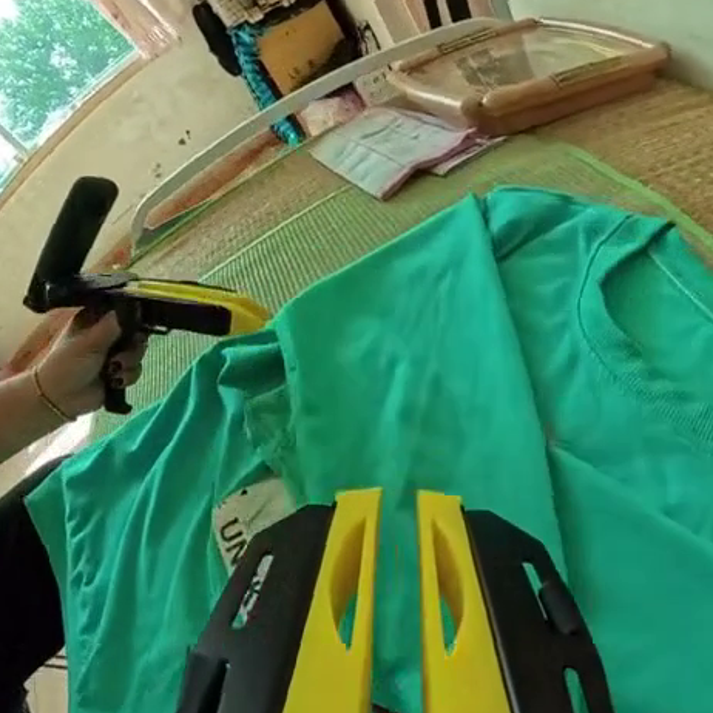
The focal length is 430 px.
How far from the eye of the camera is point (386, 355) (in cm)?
32.7

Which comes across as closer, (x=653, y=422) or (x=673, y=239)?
(x=653, y=422)

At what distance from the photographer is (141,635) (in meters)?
0.271

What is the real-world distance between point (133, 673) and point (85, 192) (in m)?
0.364

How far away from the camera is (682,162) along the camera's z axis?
0.343 m

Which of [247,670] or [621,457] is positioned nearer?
[247,670]

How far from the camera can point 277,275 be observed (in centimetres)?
49.7

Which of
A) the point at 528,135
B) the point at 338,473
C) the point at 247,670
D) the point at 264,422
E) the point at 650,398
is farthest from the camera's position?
the point at 528,135

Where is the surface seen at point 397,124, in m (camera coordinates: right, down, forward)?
(0.050, -0.342, 0.608)

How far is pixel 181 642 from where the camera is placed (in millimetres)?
249

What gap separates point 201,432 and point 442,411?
214mm

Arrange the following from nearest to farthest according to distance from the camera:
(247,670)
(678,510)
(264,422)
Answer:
(247,670) → (678,510) → (264,422)

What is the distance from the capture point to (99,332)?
0.310 meters

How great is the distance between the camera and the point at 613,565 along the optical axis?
17.3cm

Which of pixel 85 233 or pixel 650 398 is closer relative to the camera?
pixel 650 398

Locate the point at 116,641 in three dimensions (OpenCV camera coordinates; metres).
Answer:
(-0.207, 0.212, 0.271)

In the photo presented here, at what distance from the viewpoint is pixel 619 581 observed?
16.7cm

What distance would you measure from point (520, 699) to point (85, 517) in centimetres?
44.8

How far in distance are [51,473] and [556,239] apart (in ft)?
1.882

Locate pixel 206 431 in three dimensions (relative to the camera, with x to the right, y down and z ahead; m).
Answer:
(-0.132, 0.059, 0.367)

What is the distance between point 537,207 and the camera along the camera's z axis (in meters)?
0.353

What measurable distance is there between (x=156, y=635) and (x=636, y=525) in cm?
34.1

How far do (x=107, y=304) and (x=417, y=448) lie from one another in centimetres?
25.4
